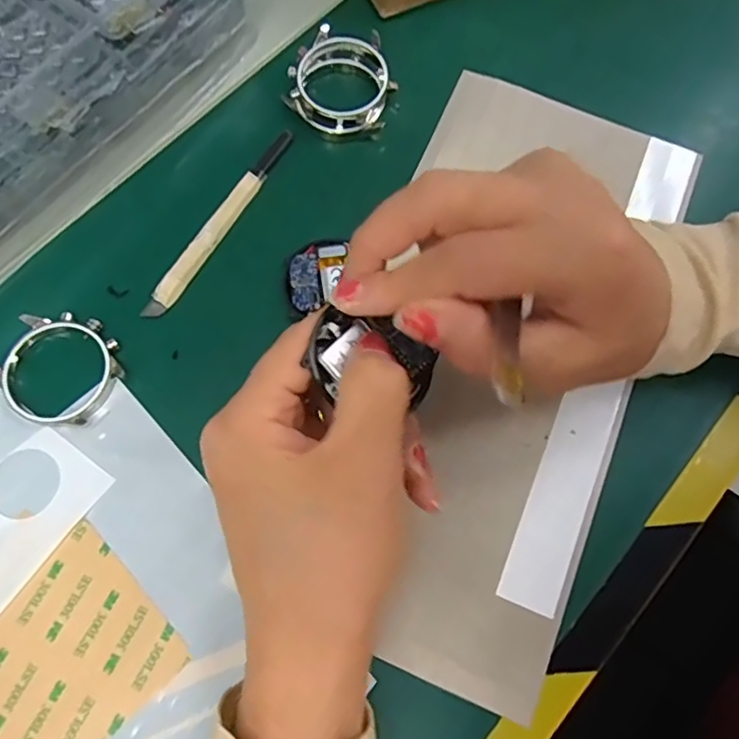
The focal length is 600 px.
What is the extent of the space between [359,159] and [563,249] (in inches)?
6.50

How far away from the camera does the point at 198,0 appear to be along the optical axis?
0.942 feet

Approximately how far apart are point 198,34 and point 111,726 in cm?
30.7

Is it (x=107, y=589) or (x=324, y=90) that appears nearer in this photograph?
(x=107, y=589)

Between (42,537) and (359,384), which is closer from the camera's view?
(359,384)

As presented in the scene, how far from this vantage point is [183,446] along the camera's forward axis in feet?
0.831

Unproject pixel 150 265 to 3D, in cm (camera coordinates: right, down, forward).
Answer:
(-10.2, -4.9, 27.9)

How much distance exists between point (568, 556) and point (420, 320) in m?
0.132

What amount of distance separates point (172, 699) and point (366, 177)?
0.242 m

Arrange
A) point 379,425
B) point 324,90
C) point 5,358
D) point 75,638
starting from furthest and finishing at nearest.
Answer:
point 324,90
point 5,358
point 75,638
point 379,425

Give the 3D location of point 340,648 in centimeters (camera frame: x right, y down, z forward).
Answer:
(-0.8, 7.5, 16.0)

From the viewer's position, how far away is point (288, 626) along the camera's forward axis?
165 mm

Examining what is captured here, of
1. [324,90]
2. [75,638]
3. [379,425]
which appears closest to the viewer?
[379,425]

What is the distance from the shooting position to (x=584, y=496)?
249mm

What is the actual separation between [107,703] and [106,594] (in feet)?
0.128

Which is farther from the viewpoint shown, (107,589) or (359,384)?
(107,589)

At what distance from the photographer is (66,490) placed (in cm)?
24.7

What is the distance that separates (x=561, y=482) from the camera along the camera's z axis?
0.825 feet

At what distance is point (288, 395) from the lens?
179 mm

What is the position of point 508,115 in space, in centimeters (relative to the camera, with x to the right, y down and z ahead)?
(7.3, -13.4, 31.4)

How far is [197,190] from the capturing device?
0.966 ft

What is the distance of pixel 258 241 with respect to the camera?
0.918 feet
